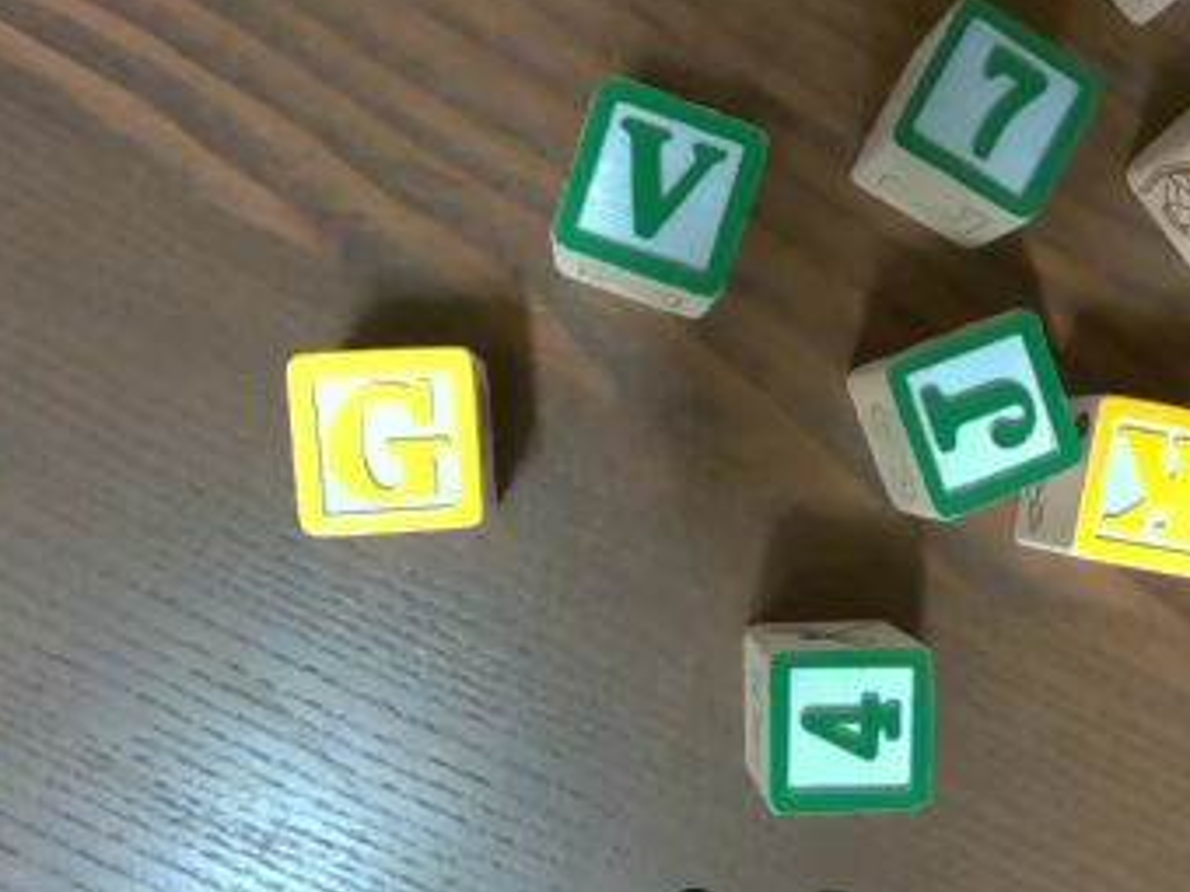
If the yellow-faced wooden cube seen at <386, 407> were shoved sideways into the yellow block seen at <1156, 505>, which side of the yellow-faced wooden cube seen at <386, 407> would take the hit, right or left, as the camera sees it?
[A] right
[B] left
[A] right
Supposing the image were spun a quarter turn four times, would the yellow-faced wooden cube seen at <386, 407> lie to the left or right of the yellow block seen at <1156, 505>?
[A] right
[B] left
[B] left
